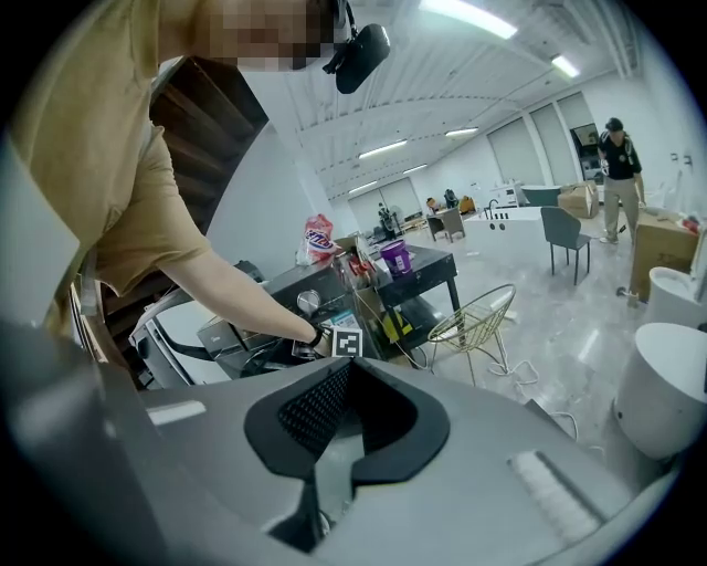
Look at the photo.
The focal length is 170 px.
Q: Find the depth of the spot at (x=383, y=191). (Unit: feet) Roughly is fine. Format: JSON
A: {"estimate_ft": 17}
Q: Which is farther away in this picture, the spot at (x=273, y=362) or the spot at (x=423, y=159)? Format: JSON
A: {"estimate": "spot at (x=423, y=159)"}
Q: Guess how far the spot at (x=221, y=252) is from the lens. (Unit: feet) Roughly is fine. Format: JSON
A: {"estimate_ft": 5}
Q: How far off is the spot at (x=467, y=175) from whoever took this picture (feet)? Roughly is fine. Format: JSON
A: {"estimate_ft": 15}
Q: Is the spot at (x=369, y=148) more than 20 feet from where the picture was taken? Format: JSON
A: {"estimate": false}
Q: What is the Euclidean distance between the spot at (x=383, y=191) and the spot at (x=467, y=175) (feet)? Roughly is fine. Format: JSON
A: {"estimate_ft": 10}
